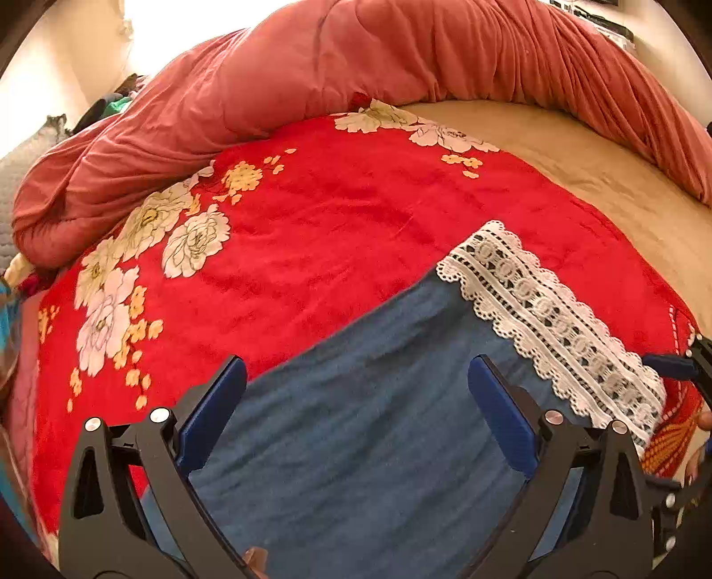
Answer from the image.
What distance is pixel <435, 281> from the camera at in m? Answer in a sentence. Answer: From the look of it, pixel <435, 281> is 0.180 m from the camera.
How far from the camera would you say pixel <151, 278> is in m? Answer in a sentence. Answer: Pixel <151, 278> appears at a camera distance of 0.268 m.
Tell me the distance from the camera to pixel <187, 194>. Answer in m. Answer in a sentence. Answer: Pixel <187, 194> lies at roughly 0.363 m from the camera.
